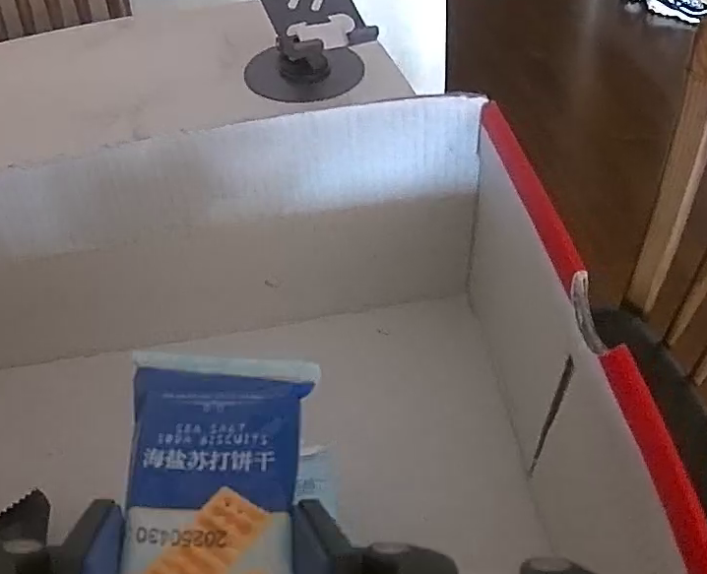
> Find the depth of the pale table seen at (x=30, y=106). Use mm. Tell me briefly.
491 mm or so.
> Measure how far the shoebox seen at (x=187, y=205) and the spot at pixel (x=501, y=32) are from each other. Use mm. Answer in a sentence.
That's roughly 1993 mm.
> Is the spot at pixel (x=656, y=389) more in the foreground than the spot at pixel (x=634, y=199)?
Yep.
> Can the camera see the black phone stand right now?
Yep.
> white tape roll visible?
Nope.
